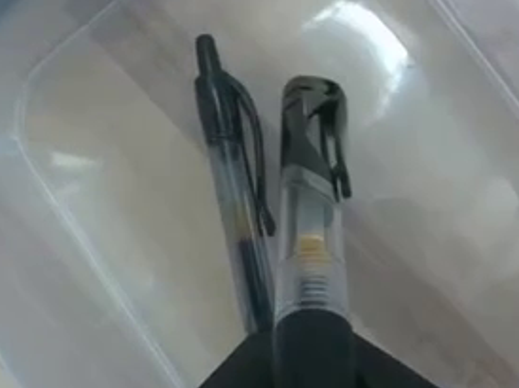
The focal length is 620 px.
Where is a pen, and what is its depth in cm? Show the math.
Pixel: (239, 188)
Edge pixels: (215, 186), (264, 175)
Span in the image = sqrt((264 - 215)^2 + (186 - 175)^2) = 50 px
Actual span ≈ 1.4 cm
Depth = focal length * actual span / span in the image = 620 * 1.4 / 50 = 17.4 cm
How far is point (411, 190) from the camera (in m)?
0.16
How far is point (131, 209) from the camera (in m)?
0.18
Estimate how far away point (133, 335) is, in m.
0.18
